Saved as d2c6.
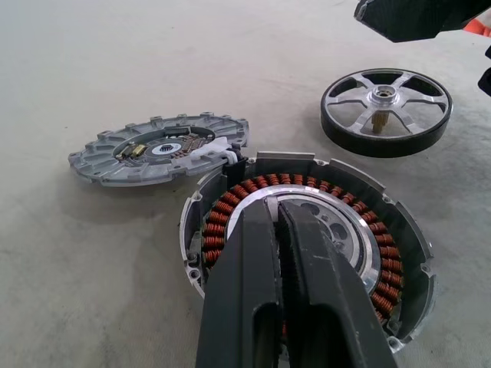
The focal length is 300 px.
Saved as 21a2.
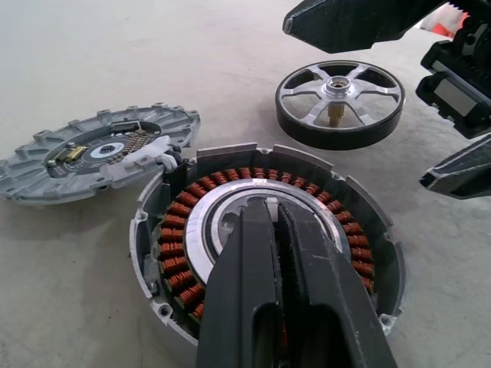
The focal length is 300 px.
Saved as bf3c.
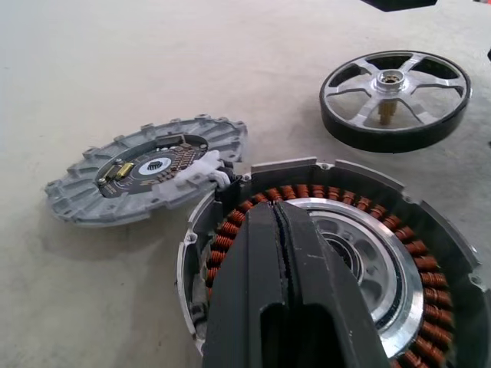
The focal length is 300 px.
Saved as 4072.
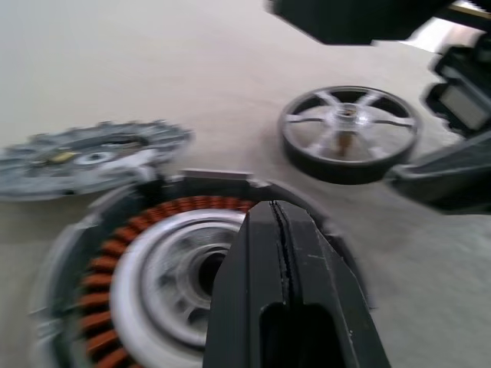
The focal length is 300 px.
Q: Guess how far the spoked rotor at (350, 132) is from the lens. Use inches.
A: around 6.7 inches
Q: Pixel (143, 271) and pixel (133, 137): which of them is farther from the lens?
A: pixel (133, 137)
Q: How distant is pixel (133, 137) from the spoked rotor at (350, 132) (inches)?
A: around 4.7 inches
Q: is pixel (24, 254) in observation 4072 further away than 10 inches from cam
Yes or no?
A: no
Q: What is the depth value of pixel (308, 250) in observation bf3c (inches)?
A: around 2.7 inches
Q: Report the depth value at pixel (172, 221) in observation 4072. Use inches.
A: around 4.5 inches
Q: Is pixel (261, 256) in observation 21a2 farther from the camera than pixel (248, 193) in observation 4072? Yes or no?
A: no
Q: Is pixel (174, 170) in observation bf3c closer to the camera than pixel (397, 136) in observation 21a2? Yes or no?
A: yes
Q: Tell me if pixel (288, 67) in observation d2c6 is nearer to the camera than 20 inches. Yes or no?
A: yes
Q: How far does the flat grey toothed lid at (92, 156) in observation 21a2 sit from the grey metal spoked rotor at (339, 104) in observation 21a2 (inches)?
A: around 5.6 inches
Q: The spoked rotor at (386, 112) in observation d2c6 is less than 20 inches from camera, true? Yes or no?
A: yes
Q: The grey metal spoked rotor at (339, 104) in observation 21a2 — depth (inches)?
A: around 7.2 inches
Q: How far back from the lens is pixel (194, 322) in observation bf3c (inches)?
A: around 4.0 inches
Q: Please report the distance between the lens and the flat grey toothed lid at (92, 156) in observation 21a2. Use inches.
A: around 5.9 inches
